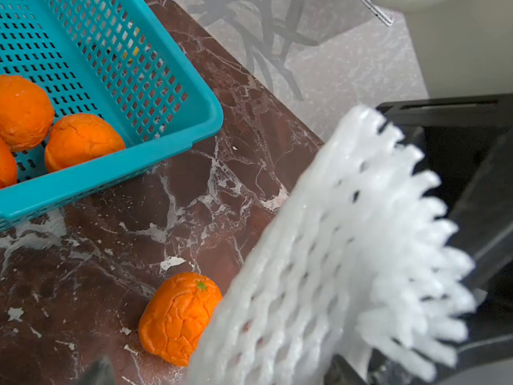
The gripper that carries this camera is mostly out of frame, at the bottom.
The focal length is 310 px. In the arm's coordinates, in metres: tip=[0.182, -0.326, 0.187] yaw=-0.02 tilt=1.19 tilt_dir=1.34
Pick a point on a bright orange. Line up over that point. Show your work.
Bright orange: at (179, 312)
Going straight down, the gripper lands at: (218, 371)
Offset right in the picture ≈ 0.030 m, ignoring height (the point only appears left of the landing spot because of the viewpoint)
Offset up in the picture ≈ 0.058 m
Picture right, in the arm's axes = (cos(yaw), sin(yaw)) = (cos(-0.02), sin(-0.02)) = (1.000, -0.020)
Picture up, in the arm's axes = (-sin(yaw), cos(yaw)) = (0.020, 1.000)
Move = offset right * picture right + offset up * picture up = 0.030 * (1.000, -0.020) + 0.058 * (0.020, 1.000) = (0.031, 0.057) m
Target = tip + move = (0.182, -0.326) + (0.031, 0.057) = (0.213, -0.269) m
Length of the move = sqrt(0.031^2 + 0.057^2) = 0.065 m
Lined up already (within 0.02 m)? 0.065 >= 0.02, so no
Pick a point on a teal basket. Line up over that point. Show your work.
Teal basket: at (81, 37)
Going straight down, the gripper lands at: (218, 371)
Offset right in the picture ≈ -0.110 m
Offset up in the picture ≈ 0.341 m
Picture right, in the arm's axes = (cos(yaw), sin(yaw)) = (cos(-0.02), sin(-0.02)) = (1.000, -0.020)
Picture up, in the arm's axes = (-sin(yaw), cos(yaw)) = (0.020, 1.000)
Move = offset right * picture right + offset up * picture up = -0.110 * (1.000, -0.020) + 0.341 * (0.020, 1.000) = (-0.103, 0.343) m
Target = tip + move = (0.182, -0.326) + (-0.103, 0.343) = (0.079, 0.017) m
Length of the move = sqrt((-0.103)^2 + 0.343^2) = 0.358 m
Lined up already (within 0.02 m)? 0.358 >= 0.02, so no
